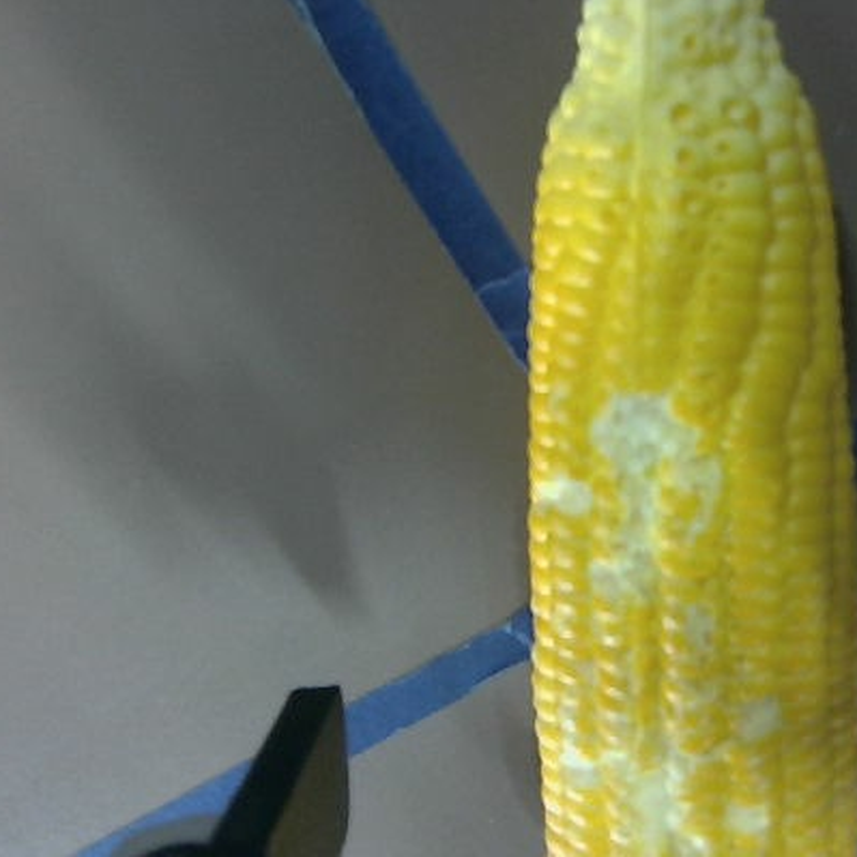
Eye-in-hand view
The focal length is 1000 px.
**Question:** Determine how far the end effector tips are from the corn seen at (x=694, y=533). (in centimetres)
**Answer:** 4.1 cm

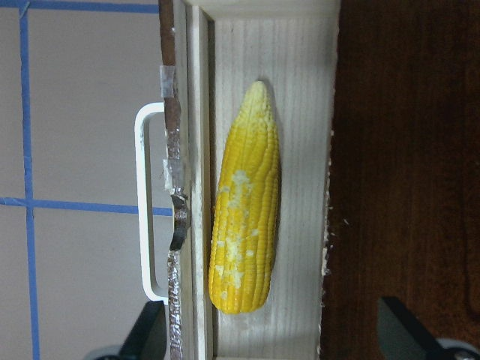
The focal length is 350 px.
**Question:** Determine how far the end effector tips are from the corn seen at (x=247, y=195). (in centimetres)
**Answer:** 11.9 cm

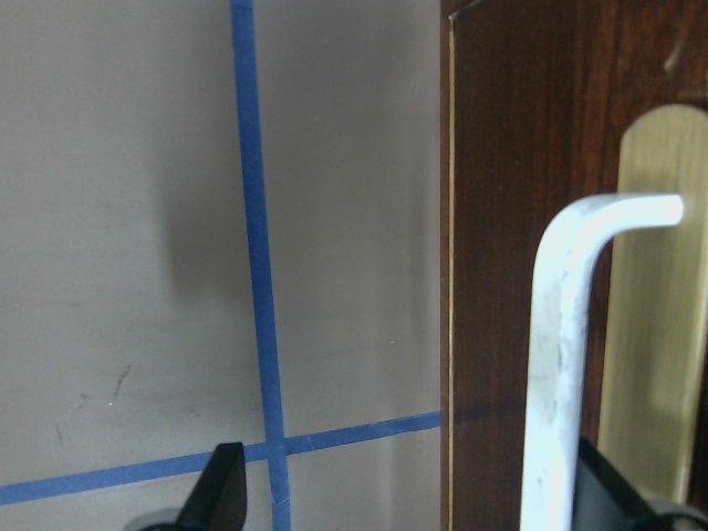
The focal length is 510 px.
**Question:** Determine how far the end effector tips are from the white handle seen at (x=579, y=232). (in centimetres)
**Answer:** 8.5 cm

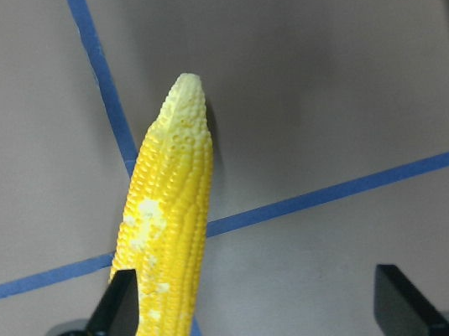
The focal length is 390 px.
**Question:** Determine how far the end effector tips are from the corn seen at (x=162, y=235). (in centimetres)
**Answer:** 6.8 cm

